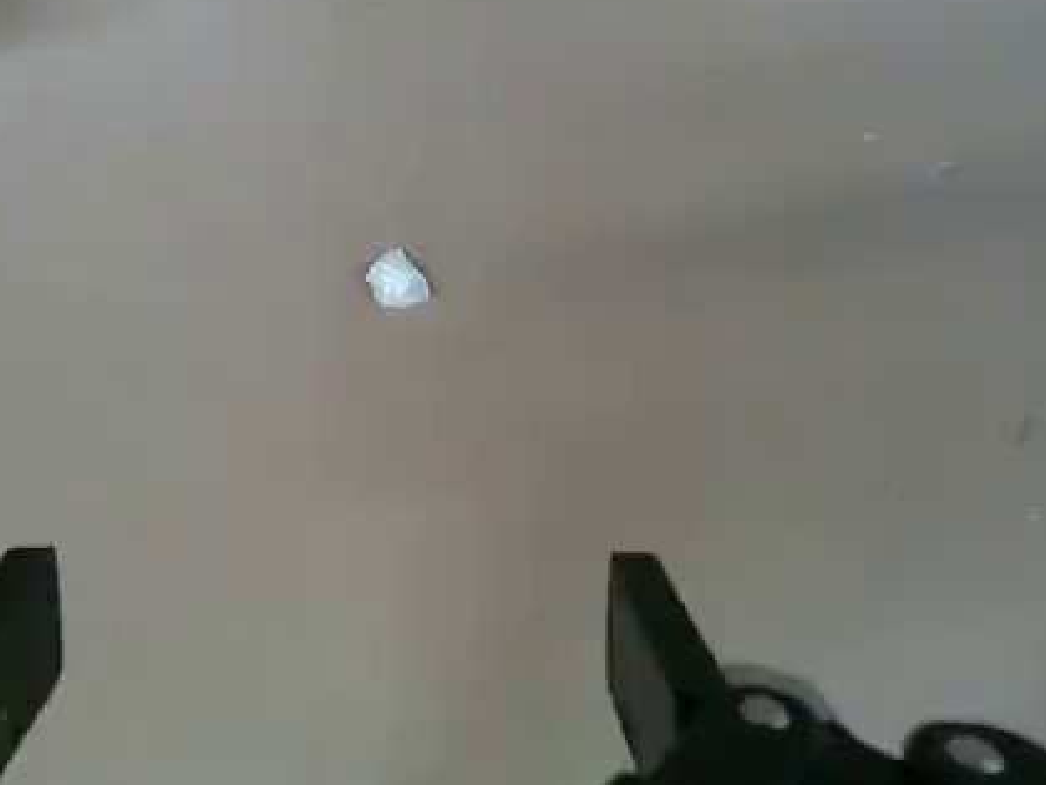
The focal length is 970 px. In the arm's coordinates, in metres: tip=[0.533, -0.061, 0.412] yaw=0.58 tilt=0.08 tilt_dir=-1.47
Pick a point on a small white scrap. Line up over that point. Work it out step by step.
Small white scrap: at (394, 277)
Spot straight below the gripper: (415, 201)
Offset right in the image ≈ -0.012 m
Offset up in the image ≈ -0.045 m
Image right, in the arm's axes = (cos(yaw), sin(yaw)) = (cos(0.58), sin(0.58)) = (0.836, 0.548)
Image up, in the arm's axes = (-sin(yaw), cos(yaw)) = (-0.548, 0.836)
Move = offset right · image right + offset up · image up = -0.012 · (0.836, 0.548) + (-0.045) · (-0.548, 0.836) = (0.015, -0.044) m
Target = tip + move = (0.533, -0.061) + (0.015, -0.044) = (0.548, -0.105) m
Length of the move = √(0.015² + (-0.044)²) = 0.046 m
Already lined up (within 0.02 m)? 0.046 ≥ 0.02, so no
